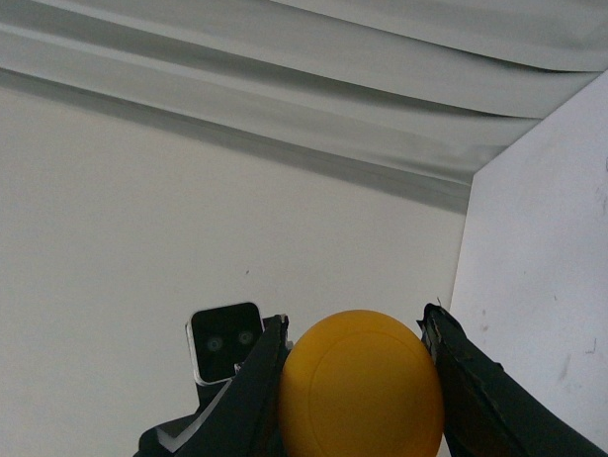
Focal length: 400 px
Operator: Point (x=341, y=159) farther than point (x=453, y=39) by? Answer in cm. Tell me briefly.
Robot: Around 34.4 cm deeper.
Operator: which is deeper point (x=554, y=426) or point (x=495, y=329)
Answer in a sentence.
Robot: The more distant is point (x=495, y=329).
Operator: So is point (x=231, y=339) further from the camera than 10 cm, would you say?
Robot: yep
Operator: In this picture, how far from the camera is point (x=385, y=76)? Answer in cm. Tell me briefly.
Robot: 54.1 cm.
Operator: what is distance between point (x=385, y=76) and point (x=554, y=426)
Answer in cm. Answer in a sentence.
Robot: I'd say 54.1 cm.
